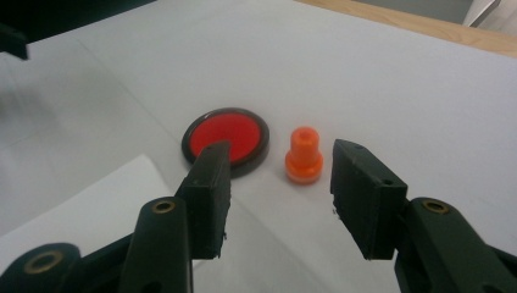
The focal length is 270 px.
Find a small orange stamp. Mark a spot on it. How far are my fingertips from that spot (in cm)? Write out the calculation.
Where the fingertips would meet: at (279, 161), depth ≈ 11.2 cm
Small orange stamp: at (304, 154), depth ≈ 17.4 cm
Ahead = object depth − fingertip depth = 17.4 − 11.2 = 6.2 cm
Right of the fingertips ≈ 2.1 cm
Down from the fingertips ≈ -0.1 cm
Straight-line distance = √(ahead² + right² + down²) = √(6.2² + 2.1² + (-0.1)²) = 6.5 cm
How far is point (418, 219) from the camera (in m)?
0.06
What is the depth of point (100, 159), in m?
0.22
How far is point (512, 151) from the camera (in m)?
0.19
